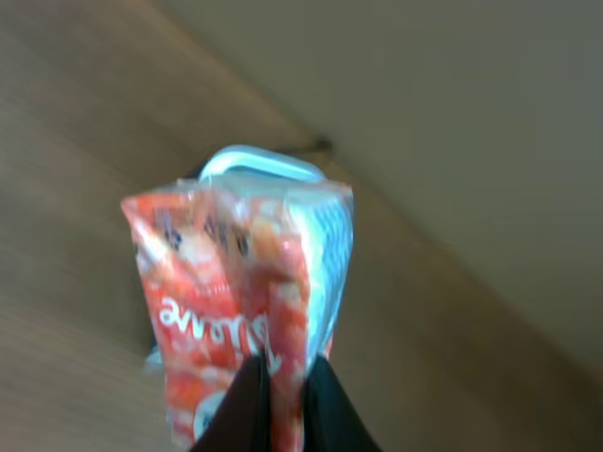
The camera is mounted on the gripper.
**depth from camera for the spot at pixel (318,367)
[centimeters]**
Roughly 8.3 centimeters

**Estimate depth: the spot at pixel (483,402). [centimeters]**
Roughly 46.4 centimeters

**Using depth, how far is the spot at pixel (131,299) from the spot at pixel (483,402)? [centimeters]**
Roughly 40.7 centimeters

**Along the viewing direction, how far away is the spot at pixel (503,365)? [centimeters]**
Roughly 50.6 centimeters

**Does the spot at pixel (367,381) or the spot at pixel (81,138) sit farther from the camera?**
The spot at pixel (367,381)

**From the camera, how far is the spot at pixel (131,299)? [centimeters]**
Roughly 25.0 centimeters

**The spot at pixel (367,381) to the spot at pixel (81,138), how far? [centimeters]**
Roughly 29.5 centimeters

